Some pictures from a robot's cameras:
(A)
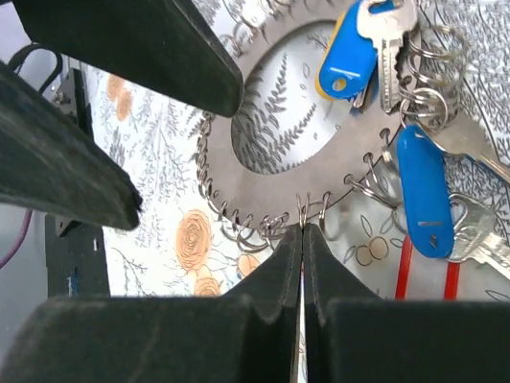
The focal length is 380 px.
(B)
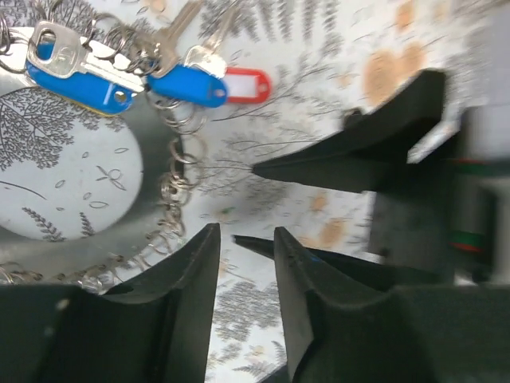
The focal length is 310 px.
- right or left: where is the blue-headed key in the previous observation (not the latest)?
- right
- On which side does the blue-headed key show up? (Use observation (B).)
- left
